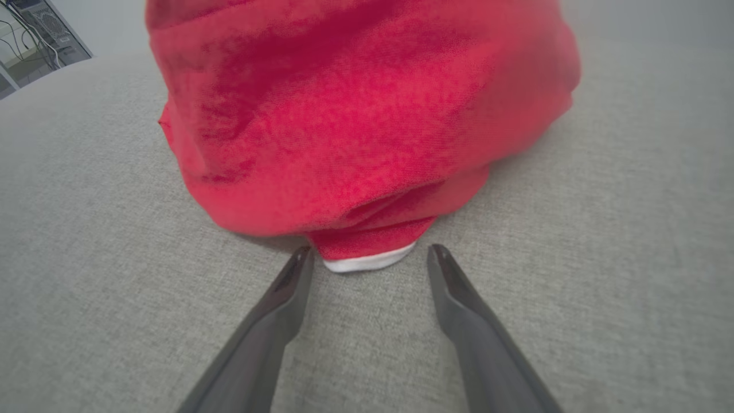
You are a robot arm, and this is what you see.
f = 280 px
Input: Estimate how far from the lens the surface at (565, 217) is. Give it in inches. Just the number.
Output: 3.6
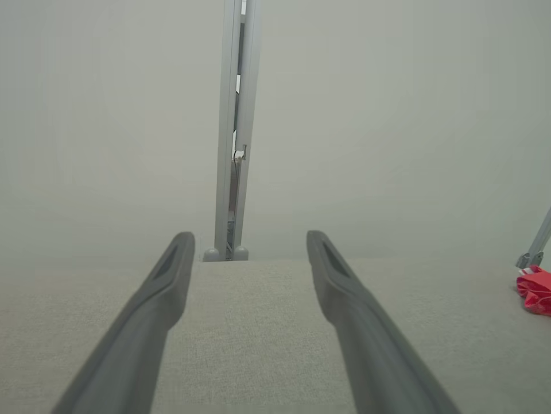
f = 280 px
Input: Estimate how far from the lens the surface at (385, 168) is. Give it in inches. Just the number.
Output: 29.2
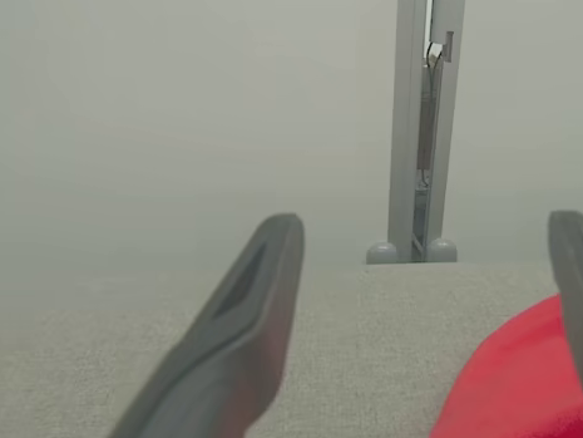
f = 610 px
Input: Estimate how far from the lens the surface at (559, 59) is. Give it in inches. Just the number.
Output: 25.8
